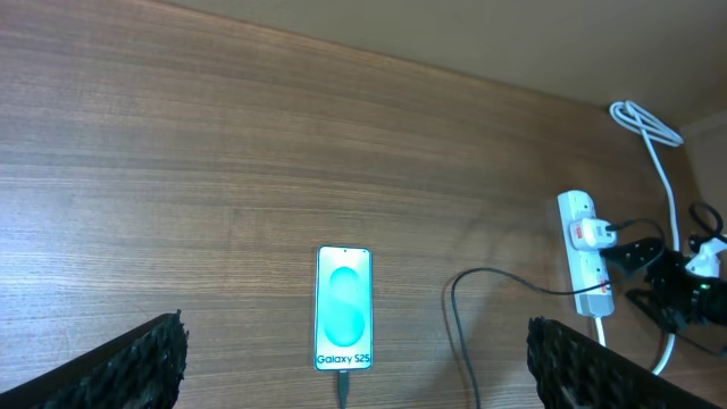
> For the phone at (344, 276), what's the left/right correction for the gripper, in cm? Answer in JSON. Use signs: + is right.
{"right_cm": -2.4}
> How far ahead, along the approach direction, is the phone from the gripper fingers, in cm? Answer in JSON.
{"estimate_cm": 30.5}
